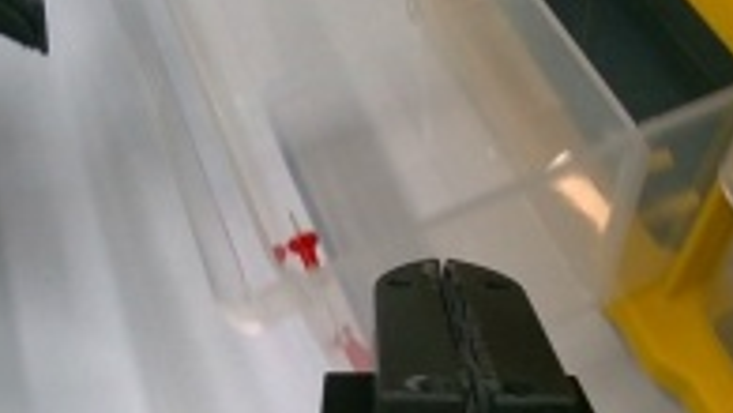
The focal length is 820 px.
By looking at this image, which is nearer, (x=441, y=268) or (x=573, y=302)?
(x=441, y=268)

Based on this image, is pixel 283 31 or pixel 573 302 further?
pixel 283 31

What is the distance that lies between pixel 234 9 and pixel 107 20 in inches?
3.87

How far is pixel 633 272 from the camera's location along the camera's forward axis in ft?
0.644

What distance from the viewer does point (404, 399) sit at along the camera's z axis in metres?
0.077

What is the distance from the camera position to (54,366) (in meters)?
0.246

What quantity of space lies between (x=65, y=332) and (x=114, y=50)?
0.114m

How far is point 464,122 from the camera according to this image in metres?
0.275

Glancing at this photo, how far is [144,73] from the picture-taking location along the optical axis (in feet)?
0.561

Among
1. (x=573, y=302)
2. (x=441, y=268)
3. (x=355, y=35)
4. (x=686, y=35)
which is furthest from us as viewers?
(x=355, y=35)

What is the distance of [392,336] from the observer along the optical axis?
90mm

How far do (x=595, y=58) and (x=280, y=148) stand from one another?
106 millimetres

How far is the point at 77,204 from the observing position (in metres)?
0.276

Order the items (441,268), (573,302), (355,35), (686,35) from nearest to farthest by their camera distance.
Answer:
(441,268) → (573,302) → (686,35) → (355,35)

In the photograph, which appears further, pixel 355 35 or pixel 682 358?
pixel 355 35

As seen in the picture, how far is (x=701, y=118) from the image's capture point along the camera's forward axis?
14.2 centimetres

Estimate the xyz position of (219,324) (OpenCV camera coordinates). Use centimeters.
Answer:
(-4.5, 3.6, 24.7)

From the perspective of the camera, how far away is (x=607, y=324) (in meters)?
0.234

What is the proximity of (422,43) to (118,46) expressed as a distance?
0.115m

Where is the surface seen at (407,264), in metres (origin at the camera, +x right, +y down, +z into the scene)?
(0.006, 0.009, 0.124)

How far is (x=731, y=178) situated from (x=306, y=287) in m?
0.078

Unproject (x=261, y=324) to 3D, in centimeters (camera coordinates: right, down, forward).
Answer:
(-1.8, 2.1, 14.1)

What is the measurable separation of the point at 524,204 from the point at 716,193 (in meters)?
0.050
